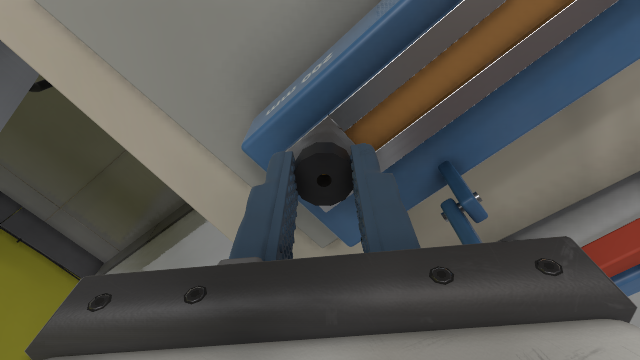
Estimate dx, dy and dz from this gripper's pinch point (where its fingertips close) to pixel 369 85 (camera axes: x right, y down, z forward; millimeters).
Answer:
(23, -40, 8)

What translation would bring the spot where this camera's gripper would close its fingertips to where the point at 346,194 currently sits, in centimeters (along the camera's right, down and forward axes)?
(1.0, 1.3, -0.6)

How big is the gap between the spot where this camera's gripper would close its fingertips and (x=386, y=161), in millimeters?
46

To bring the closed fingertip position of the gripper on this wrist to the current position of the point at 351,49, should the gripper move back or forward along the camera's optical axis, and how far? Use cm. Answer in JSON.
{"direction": "forward", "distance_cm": 2.1}

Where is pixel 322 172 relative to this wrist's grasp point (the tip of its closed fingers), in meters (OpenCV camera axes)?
(-0.001, 0.003, -0.012)

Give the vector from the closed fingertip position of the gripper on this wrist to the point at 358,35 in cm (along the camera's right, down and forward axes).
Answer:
(1.9, -7.2, 2.4)

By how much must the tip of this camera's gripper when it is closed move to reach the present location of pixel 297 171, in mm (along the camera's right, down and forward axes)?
(-12, 3, -12)

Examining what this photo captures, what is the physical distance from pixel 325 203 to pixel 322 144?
0.027 meters

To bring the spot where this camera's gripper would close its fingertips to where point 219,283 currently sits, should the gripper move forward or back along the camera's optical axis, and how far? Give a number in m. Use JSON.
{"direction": "back", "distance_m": 0.090}

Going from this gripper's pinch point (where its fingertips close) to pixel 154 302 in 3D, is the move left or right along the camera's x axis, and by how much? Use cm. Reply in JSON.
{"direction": "left", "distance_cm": 3.6}

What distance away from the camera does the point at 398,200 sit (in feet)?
0.379

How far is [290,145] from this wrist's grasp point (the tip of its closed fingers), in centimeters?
3.5

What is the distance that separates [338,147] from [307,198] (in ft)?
0.089

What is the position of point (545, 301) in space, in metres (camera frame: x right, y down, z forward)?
(0.040, 0.022, 0.061)

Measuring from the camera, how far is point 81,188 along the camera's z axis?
1.264 m

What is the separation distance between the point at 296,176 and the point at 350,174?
2.4 cm

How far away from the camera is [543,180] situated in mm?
293

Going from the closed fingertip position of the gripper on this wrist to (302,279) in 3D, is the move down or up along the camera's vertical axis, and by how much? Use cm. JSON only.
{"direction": "down", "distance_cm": 2.7}

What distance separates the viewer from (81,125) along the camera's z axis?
1.140 meters

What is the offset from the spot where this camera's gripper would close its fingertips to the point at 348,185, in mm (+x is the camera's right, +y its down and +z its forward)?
(11, 9, -9)
